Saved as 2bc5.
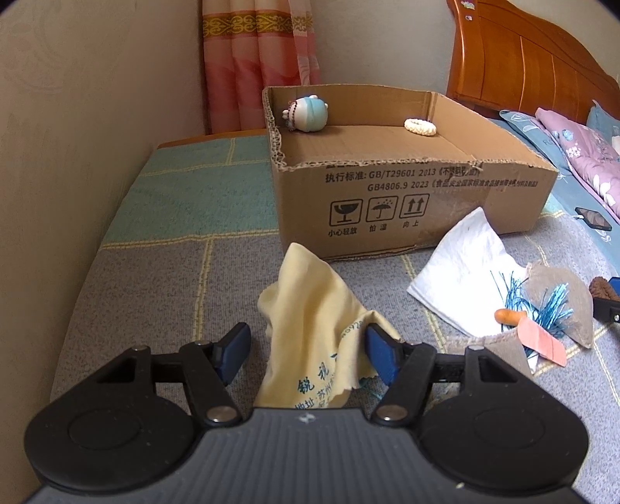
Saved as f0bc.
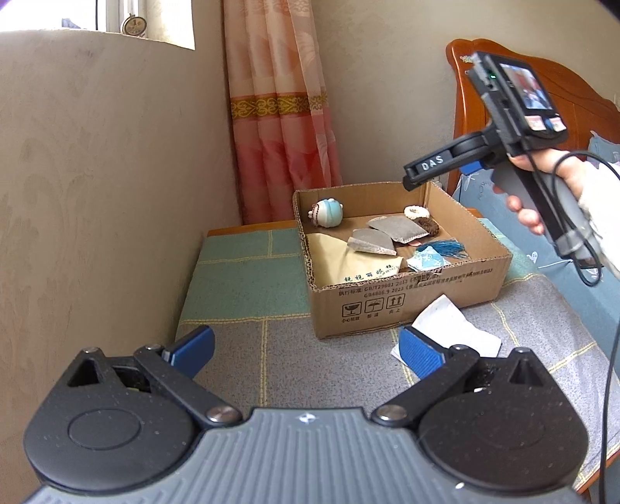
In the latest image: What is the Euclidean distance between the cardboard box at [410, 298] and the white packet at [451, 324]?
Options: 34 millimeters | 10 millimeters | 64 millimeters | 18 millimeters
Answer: 64 millimeters
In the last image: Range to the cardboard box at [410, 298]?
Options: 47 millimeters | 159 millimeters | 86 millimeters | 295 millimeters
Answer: 295 millimeters
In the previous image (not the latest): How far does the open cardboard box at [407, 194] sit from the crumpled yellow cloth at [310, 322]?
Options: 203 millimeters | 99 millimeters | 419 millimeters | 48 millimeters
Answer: 99 millimeters
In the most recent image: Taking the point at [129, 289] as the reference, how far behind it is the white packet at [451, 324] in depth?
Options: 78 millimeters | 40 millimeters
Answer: 40 millimeters
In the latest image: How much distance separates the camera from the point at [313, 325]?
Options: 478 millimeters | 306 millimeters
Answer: 306 millimeters
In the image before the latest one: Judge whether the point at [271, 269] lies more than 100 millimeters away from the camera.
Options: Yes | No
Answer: Yes
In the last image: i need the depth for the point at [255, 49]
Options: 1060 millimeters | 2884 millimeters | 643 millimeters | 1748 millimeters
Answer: 643 millimeters
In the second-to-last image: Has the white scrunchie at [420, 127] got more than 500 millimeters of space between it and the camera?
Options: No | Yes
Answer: No
